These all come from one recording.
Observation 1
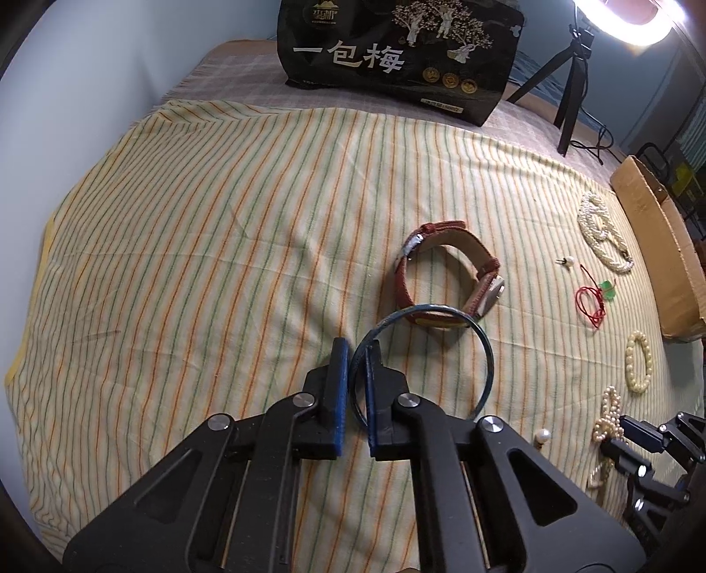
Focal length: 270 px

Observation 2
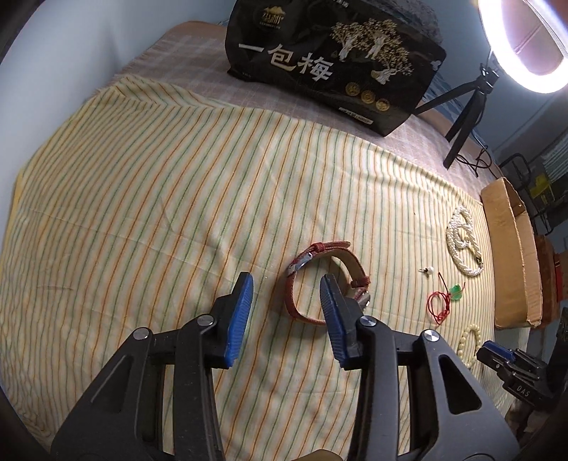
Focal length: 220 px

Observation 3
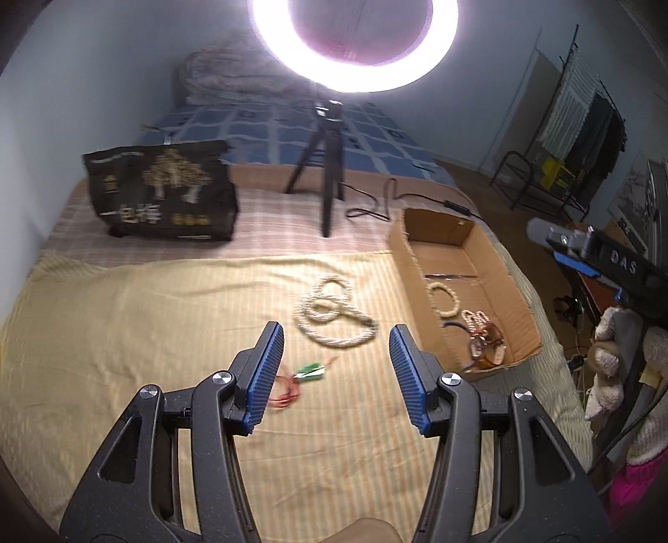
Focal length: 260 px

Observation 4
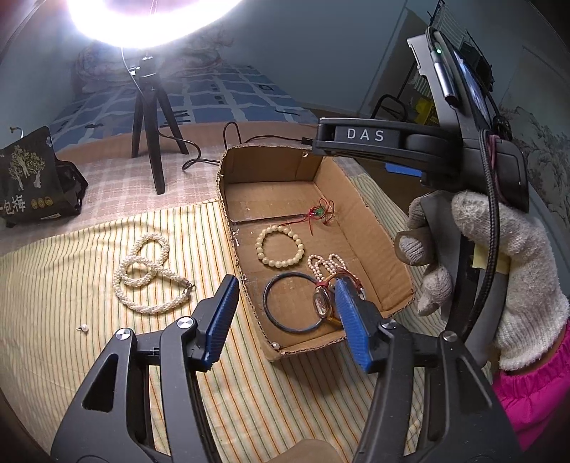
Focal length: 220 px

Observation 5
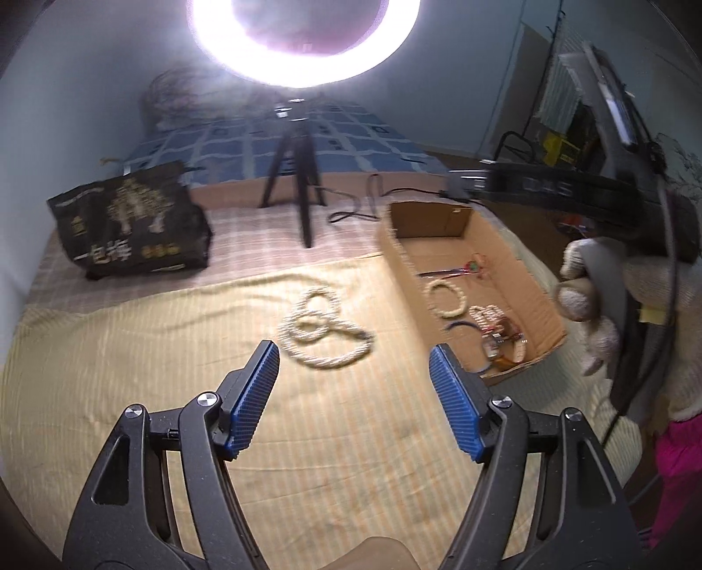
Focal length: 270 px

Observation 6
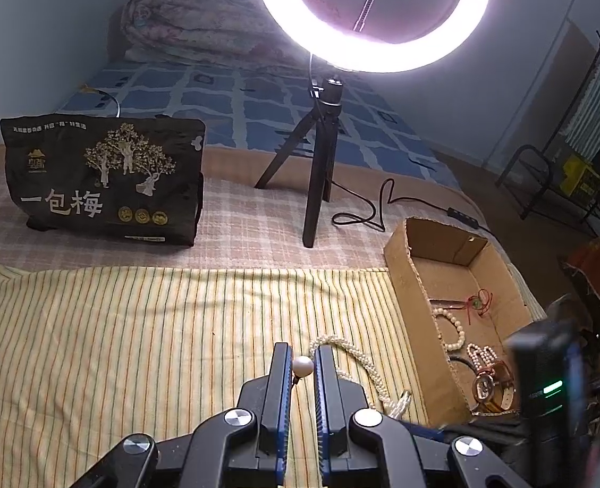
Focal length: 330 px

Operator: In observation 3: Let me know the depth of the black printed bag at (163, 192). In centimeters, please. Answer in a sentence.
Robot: The photo places the black printed bag at (163, 192) at a depth of 27.4 centimeters.
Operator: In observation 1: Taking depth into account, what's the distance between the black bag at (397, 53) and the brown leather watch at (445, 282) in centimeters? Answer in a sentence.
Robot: Measured point to point, the black bag at (397, 53) and the brown leather watch at (445, 282) are 22.8 centimeters apart.
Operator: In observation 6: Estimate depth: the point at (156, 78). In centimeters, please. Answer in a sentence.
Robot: The point at (156, 78) is at a depth of 77.0 centimeters.
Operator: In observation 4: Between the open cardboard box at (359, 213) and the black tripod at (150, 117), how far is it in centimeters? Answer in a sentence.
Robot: The distance of the black tripod at (150, 117) from the open cardboard box at (359, 213) is about 32.4 centimeters.
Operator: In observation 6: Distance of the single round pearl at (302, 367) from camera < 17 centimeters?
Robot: yes
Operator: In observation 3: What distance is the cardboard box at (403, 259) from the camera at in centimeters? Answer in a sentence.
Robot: The z-distance from the camera to the cardboard box at (403, 259) is 34.2 centimeters.
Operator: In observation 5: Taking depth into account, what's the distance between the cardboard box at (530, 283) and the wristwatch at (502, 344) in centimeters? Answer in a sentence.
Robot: The wristwatch at (502, 344) lies at a distance from the cardboard box at (530, 283) of about 9.3 centimeters.
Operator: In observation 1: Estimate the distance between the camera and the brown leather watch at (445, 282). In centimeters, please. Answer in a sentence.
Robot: The range from the camera to the brown leather watch at (445, 282) is 14.9 centimeters.
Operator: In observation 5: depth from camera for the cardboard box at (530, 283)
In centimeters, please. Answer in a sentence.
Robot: Relative to the camera, the cardboard box at (530, 283) sits at a depth of 30.6 centimeters.
